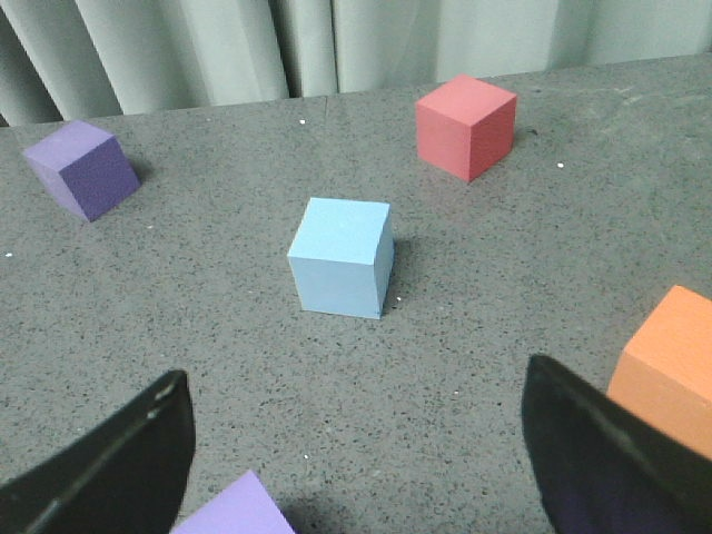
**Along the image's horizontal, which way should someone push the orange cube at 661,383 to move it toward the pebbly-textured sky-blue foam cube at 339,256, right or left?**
left

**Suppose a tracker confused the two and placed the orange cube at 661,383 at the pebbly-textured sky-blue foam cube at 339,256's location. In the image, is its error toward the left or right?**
left

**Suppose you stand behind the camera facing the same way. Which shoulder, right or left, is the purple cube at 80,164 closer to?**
left

